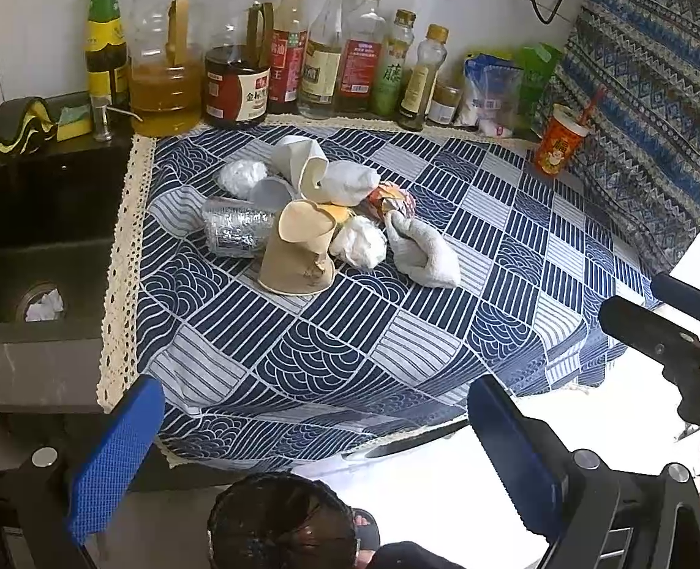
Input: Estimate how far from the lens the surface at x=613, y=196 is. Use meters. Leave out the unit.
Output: 0.622
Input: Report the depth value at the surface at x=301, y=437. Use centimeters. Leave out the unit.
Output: 45.8
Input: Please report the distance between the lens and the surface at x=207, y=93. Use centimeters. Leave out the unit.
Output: 48.2
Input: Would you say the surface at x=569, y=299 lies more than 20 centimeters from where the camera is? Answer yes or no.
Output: Yes.
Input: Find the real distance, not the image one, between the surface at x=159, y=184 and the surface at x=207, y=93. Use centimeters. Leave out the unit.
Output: 18.3
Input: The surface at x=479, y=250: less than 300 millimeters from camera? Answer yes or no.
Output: No.
